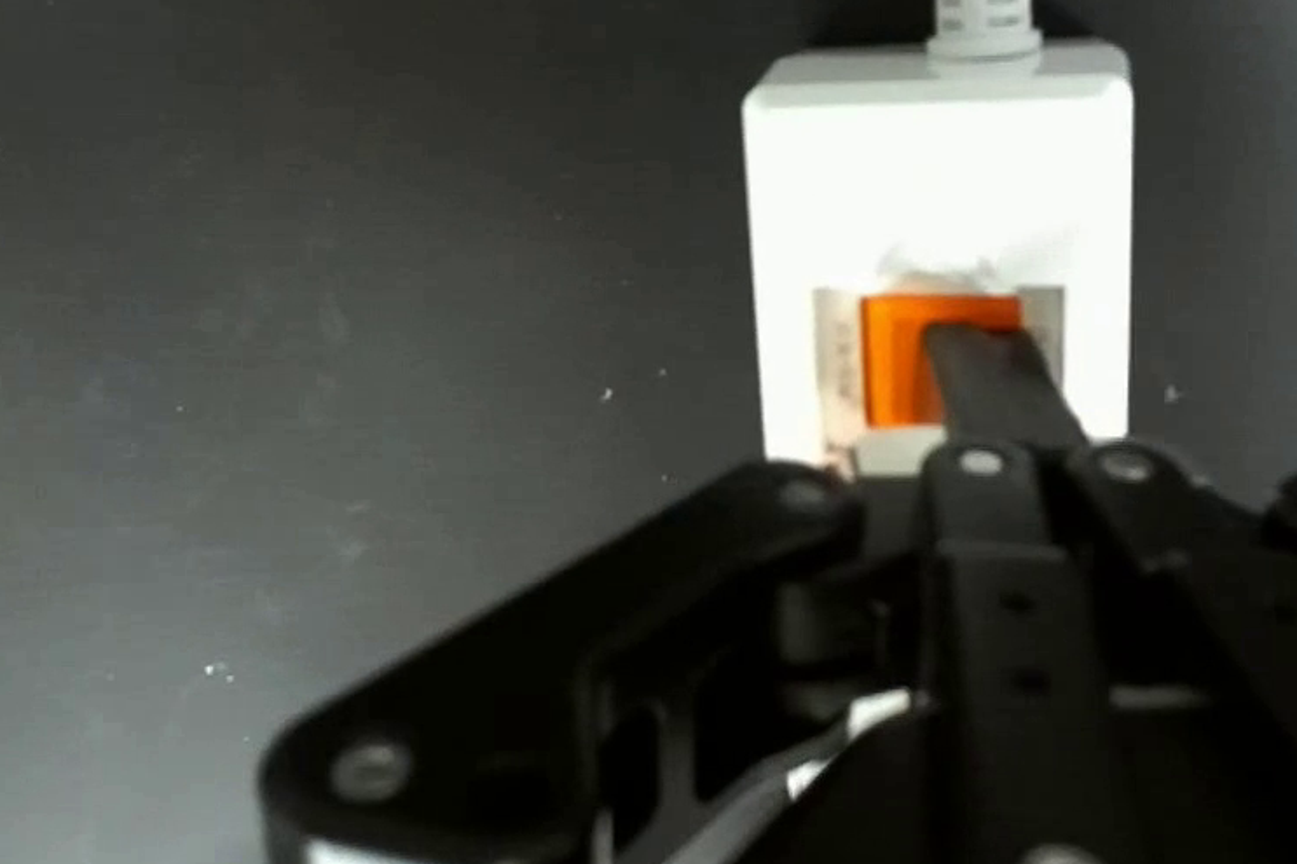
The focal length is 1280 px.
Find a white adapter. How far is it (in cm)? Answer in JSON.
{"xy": [934, 171], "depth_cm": 16.6}
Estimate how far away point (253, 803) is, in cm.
8.0
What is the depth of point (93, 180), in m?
0.237
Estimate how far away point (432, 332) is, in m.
0.230
